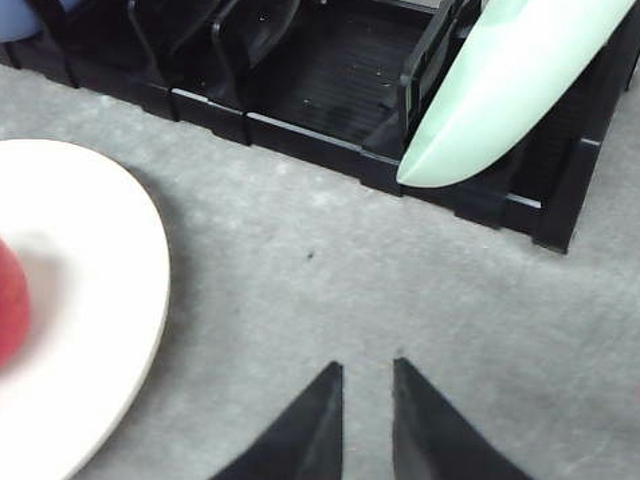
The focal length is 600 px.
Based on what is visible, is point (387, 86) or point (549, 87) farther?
point (387, 86)

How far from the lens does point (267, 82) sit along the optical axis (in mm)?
340

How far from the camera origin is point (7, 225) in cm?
34.0

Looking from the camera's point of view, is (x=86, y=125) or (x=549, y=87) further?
(x=86, y=125)

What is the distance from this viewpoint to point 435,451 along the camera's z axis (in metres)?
0.09

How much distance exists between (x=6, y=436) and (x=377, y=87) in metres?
0.25

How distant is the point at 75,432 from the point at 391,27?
0.27 m

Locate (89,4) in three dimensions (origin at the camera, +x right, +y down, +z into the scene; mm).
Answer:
(-140, -143, 382)

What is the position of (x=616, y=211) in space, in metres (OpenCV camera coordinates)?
(0.140, -0.014, 0.278)

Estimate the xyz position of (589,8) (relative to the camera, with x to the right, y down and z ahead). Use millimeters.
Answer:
(69, -59, 151)

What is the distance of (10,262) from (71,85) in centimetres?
14.7

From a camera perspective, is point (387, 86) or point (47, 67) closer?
point (387, 86)

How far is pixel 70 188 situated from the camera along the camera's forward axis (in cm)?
33.1

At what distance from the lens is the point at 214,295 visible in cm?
29.5

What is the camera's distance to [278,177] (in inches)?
12.75

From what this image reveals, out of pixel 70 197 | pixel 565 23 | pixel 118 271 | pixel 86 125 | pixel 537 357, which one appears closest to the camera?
pixel 565 23

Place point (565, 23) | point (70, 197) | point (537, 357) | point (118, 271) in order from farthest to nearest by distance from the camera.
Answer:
point (70, 197) > point (118, 271) > point (537, 357) > point (565, 23)

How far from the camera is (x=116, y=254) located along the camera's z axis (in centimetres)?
31.7

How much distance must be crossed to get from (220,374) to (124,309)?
0.06 meters

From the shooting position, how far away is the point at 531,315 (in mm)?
261

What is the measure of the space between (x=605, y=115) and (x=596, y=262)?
80 millimetres

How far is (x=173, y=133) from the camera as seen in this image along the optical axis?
0.35m

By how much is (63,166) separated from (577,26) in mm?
267
